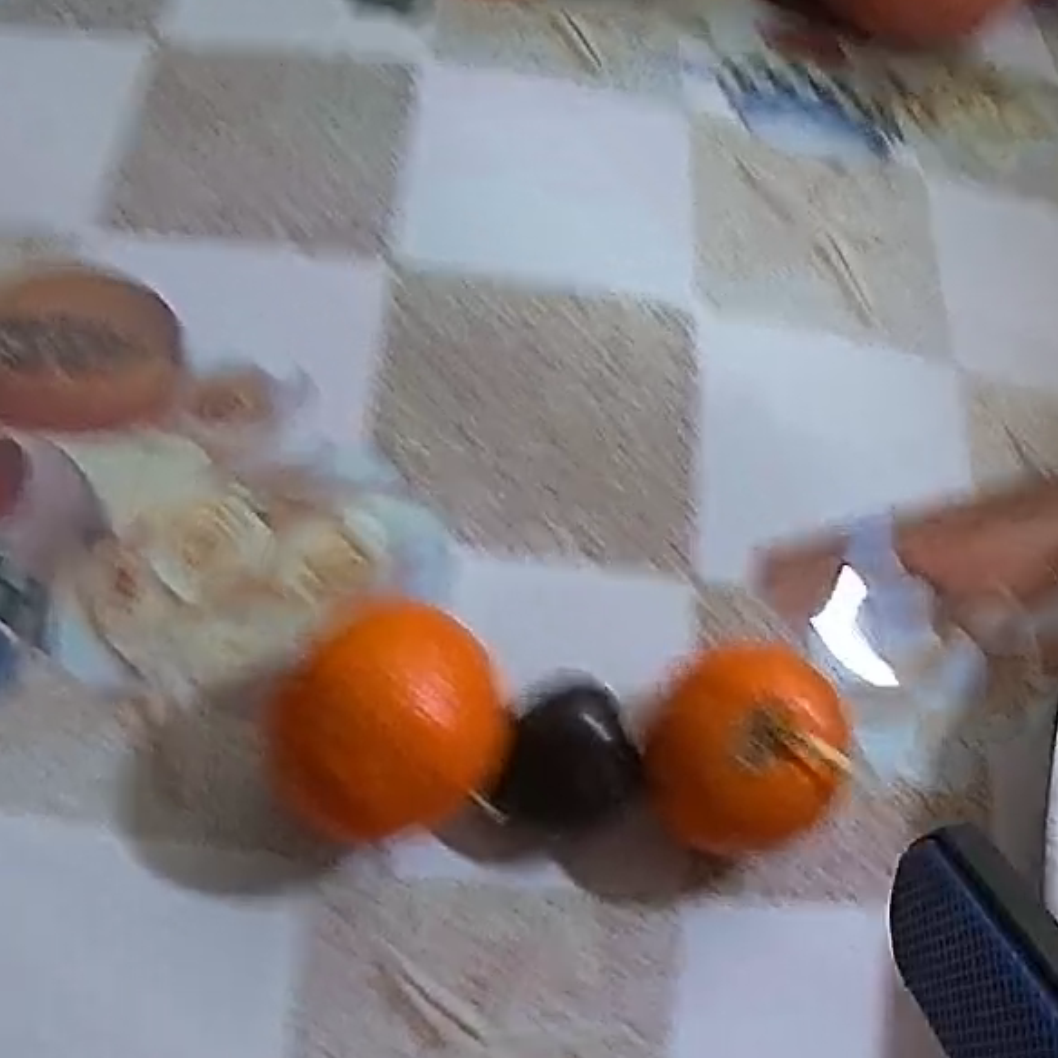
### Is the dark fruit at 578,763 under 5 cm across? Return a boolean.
True

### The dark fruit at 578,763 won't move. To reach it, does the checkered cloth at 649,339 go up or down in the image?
down

